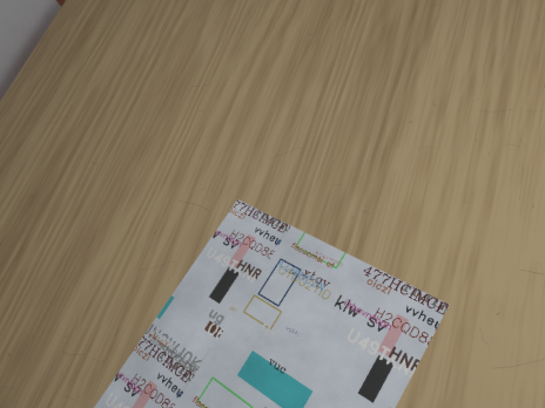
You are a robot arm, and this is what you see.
<question>Tell me the distance between the camera and the point at (217, 306). Give it in centimeters.</question>
<answer>about 42.1 cm</answer>
<question>Which is closer: the point at (356, 48), the point at (475, 119)?</question>
<answer>the point at (475, 119)</answer>
<question>I'm wondering how far the point at (217, 306) is from the point at (161, 389). Give it in centimeters.</question>
<answer>about 8.1 cm</answer>
<question>Depth estimate for the point at (331, 347), please. Give it in centimeters.</question>
<answer>about 37.7 cm</answer>
<question>Tell me the distance from the viewpoint to the point at (303, 303). Give it in centimeters.</question>
<answer>about 40.0 cm</answer>
<question>For this image, determine the depth of the point at (161, 389). Give it in centimeters.</question>
<answer>about 40.2 cm</answer>
<question>How far is the point at (316, 321) from me, looking through this camera? Give it in centimeters.</question>
<answer>about 39.0 cm</answer>
